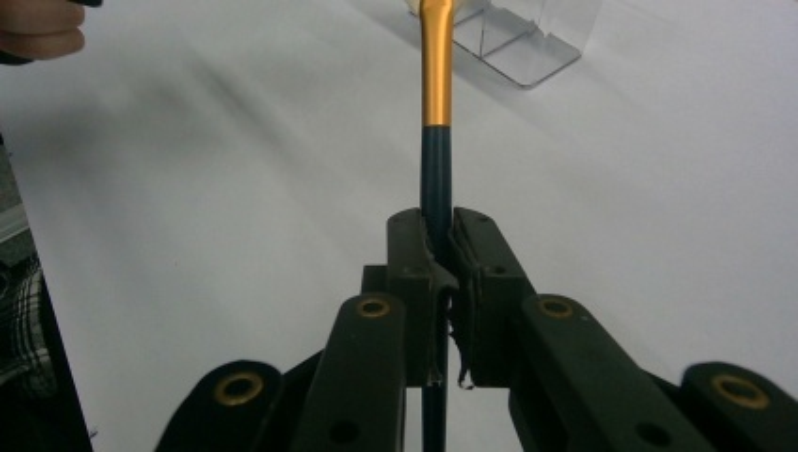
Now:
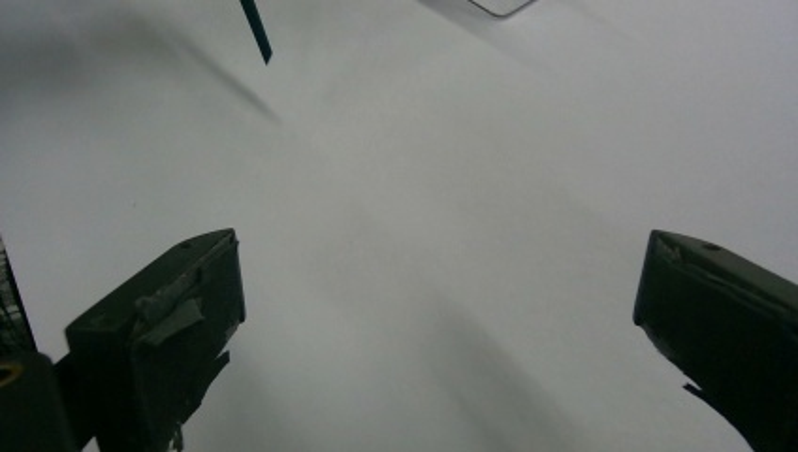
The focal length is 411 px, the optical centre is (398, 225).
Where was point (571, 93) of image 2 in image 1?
[595, 167]
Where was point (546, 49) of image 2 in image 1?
[571, 122]
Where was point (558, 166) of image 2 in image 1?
[584, 242]
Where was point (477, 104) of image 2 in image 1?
[505, 175]
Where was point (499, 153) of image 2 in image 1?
[527, 226]
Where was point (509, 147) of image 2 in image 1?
[536, 221]
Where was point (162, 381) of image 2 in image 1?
on the gripper
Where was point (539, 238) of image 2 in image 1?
hidden
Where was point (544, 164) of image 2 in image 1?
[571, 240]
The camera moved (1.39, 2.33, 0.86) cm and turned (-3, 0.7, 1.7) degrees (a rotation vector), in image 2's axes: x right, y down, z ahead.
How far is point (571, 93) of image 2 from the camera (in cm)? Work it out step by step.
Same point in image 1: (595, 167)
Lens distortion: small
With the camera's turn undone = (595, 167) rotated by (3, -0.7, -1.7) degrees = (589, 139)
Parallax in y = 139 − 93 = 46 px
Pixels from centre = 139 − 225 = -86 px
Depth = (focal length × move down − pixels from centre × move ahead) ÷ parallax = (411 × 2.33 − (-86) × 0.86) ÷ 46 = (957.63 − (-73.96)) ÷ 46 = 1031.59 ÷ 46 = 22.4 cm
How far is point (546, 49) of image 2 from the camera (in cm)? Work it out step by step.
Same point in image 1: (571, 122)
Lens distortion: small
With the camera's turn undone = (571, 122) rotated by (3, -0.7, -1.7) degrees = (564, 94)
Parallax in y = 94 − 49 = 45 px
Pixels from centre = 94 − 225 = -131 px
Depth = (focal length × move down − pixels from centre × move ahead) ÷ parallax = (411 × 2.33 − (-131) × 0.86) ÷ 45 = (957.63 − (-112.66)) ÷ 45 = 1070.29 ÷ 45 = 23.8 cm
